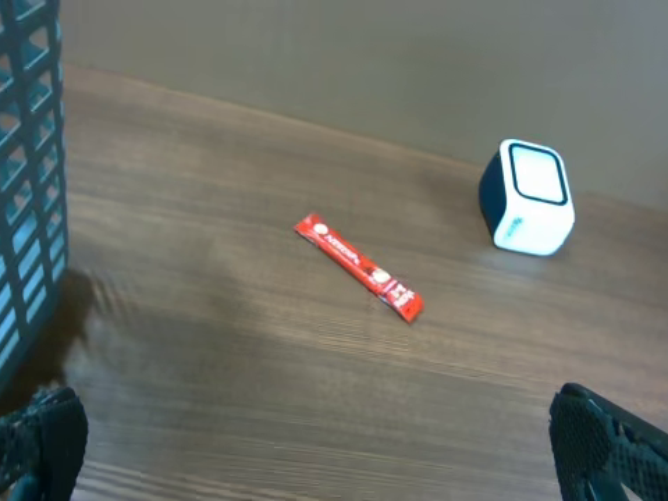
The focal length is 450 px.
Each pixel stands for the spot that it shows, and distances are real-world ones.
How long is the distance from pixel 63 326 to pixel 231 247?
16.2cm

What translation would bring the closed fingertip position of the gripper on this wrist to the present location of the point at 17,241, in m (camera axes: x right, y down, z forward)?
(-0.182, -0.039, 0.162)

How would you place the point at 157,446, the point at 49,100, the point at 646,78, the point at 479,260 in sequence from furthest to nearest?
the point at 646,78, the point at 479,260, the point at 157,446, the point at 49,100

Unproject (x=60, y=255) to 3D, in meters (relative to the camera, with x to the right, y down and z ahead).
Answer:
(-0.192, 0.003, 0.310)

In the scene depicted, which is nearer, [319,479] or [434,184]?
[319,479]

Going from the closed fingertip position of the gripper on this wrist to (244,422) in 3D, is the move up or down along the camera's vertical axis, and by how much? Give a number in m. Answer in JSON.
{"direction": "down", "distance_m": 0.090}

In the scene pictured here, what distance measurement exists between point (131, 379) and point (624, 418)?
1.056ft

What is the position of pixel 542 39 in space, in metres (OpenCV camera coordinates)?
(0.261, -0.264, 0.570)

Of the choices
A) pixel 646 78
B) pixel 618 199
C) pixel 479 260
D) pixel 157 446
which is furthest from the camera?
pixel 618 199

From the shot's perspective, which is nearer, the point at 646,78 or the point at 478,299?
the point at 478,299

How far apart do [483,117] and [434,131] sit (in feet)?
0.226

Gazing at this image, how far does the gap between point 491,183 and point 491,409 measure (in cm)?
30.1

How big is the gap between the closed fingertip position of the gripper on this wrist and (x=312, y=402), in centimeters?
26.7

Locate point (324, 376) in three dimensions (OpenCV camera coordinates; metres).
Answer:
(-0.007, 0.102, 0.368)

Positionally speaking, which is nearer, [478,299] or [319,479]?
[319,479]

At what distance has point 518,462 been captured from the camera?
1.170 ft

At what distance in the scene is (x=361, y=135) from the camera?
66.4 centimetres

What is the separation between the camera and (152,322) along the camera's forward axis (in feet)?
1.184

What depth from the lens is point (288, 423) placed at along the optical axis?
0.331 m

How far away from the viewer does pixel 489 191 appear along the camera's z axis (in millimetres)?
581

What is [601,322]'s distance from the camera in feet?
1.652

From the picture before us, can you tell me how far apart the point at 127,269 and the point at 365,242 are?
0.243 m

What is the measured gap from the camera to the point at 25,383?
30.2 cm

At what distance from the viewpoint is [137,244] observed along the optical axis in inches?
16.32

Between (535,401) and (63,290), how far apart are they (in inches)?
16.34

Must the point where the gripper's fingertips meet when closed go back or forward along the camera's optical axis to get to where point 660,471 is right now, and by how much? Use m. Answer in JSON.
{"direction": "back", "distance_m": 0.027}

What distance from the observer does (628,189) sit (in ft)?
2.342
